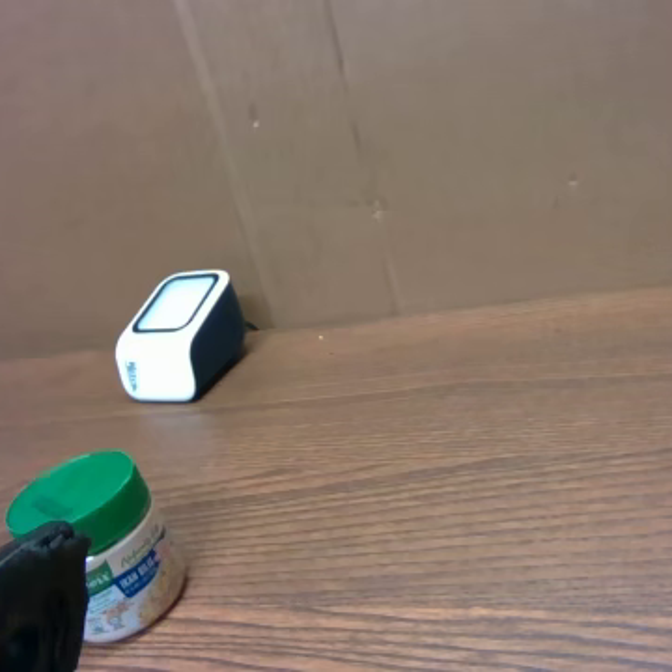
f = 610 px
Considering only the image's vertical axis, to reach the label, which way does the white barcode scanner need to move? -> Down
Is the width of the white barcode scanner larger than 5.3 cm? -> Yep
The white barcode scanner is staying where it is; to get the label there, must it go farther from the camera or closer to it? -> Farther
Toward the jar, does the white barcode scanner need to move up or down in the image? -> Down
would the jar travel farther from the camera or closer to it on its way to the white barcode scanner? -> Farther
